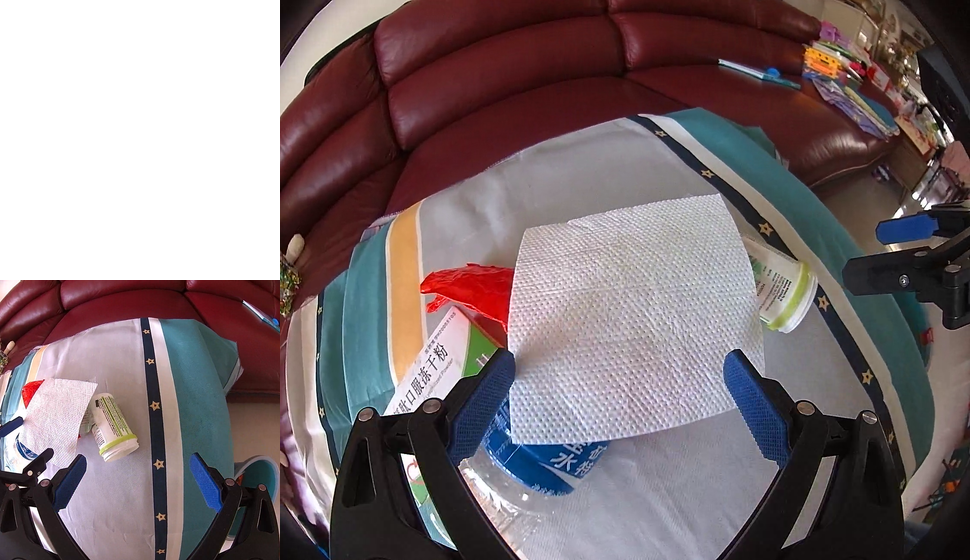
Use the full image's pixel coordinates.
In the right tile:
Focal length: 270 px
| d_depth(the striped cloth at <776, 181>, the white tub at <781, 284>) | 11.1 cm. |
| far object point <594, 81> vs point <691, 223> | Point <594, 81>. |
| proximity winner the white paper towel at <634, 315> vs the crumpled red wrapper at <470, 289> | The white paper towel. |
